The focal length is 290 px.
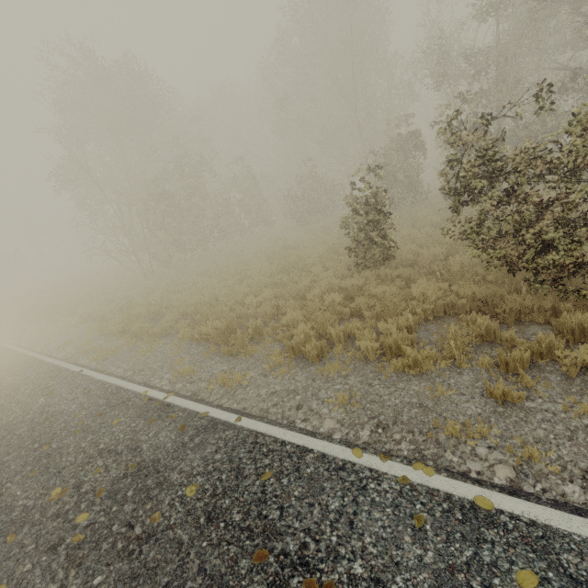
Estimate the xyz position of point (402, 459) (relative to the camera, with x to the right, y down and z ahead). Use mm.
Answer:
(1221, 1860, 3297)

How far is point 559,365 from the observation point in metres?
4.09

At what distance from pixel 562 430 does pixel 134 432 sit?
5.79 m

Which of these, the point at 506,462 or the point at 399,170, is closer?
the point at 506,462

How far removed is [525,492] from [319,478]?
1.96 meters

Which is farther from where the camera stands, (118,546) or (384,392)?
(384,392)

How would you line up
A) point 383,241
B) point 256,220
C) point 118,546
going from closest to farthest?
point 118,546, point 383,241, point 256,220

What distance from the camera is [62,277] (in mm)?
31094

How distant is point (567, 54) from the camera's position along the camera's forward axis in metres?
21.2

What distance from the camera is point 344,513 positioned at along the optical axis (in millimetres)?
2836

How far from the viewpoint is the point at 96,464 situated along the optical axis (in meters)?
4.26

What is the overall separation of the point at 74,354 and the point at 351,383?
9.20m

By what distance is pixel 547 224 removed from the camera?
186 inches

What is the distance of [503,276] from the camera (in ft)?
22.3

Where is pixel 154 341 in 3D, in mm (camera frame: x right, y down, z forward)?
(-4124, 1402, 8711)

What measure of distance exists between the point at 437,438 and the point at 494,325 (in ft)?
8.28

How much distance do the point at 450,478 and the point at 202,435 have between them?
3240mm

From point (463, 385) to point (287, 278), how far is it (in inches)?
280

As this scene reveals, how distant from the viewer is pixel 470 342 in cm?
471

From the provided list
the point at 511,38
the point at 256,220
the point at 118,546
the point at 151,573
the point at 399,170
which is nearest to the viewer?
the point at 151,573

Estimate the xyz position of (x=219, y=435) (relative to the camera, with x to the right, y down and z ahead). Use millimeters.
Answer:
(-1080, 2048, 4242)

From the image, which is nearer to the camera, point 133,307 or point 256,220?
point 133,307

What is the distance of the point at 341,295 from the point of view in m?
7.41
